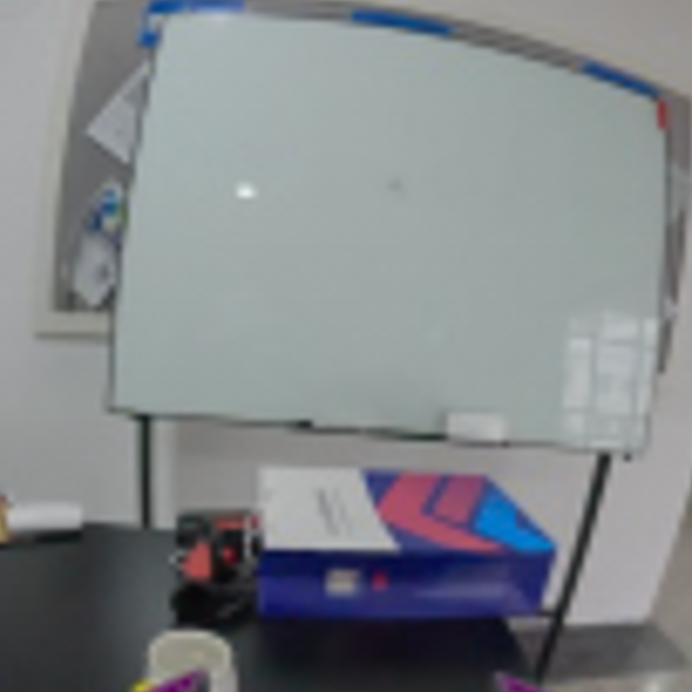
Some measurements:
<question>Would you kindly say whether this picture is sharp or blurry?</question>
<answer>The picture is quite blurry, with fine details and small text hard to make out.</answer>
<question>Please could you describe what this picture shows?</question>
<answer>A blank whiteboard on a dark-legged stand is behind a black table holding a colourful box, a pale cup-like object and a few other items.</answer>
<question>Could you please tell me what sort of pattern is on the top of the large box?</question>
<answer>Pink and blue geometric shapes</answer>
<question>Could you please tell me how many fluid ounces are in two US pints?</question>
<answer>There are 32 US fluid ounces in two US pints.</answer>
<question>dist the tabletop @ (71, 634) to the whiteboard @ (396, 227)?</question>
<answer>About 0.94 m.</answer>
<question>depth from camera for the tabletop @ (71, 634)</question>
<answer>About 0.59 m.</answer>
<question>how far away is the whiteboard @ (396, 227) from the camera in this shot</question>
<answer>About 1.20 m.</answer>
